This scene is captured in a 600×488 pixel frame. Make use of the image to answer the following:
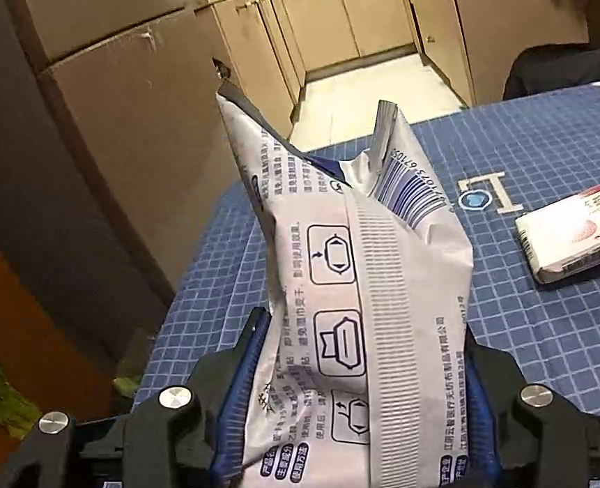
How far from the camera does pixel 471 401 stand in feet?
0.277

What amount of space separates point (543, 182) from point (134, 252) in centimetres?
63.1

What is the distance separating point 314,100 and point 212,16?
1239 mm

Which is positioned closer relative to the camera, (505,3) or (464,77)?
(505,3)

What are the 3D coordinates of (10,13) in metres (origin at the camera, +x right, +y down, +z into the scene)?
(-0.457, -0.325, 0.468)

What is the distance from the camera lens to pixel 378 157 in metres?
0.133

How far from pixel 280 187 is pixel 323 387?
0.159 ft

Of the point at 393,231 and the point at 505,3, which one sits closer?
the point at 393,231

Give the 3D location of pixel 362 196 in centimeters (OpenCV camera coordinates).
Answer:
(1.5, -1.2, 10.4)

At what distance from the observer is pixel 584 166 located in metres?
0.307

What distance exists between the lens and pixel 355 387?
0.285 feet

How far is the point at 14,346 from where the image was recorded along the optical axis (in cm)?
61.4

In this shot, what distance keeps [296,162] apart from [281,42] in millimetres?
2391

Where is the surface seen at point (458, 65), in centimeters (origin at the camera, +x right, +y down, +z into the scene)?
(61.3, -69.6, 149.3)

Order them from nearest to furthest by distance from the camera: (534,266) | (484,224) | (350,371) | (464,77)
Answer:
1. (350,371)
2. (534,266)
3. (484,224)
4. (464,77)

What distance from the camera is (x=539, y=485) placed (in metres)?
0.055

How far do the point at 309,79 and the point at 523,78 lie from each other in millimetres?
2007

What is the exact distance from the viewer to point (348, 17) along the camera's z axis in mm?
2580

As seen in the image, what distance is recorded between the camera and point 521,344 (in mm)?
213

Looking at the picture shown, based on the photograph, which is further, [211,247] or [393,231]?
[211,247]

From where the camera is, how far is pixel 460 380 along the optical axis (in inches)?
3.43

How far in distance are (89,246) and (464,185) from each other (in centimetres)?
63.3

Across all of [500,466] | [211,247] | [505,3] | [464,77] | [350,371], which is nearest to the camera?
[500,466]
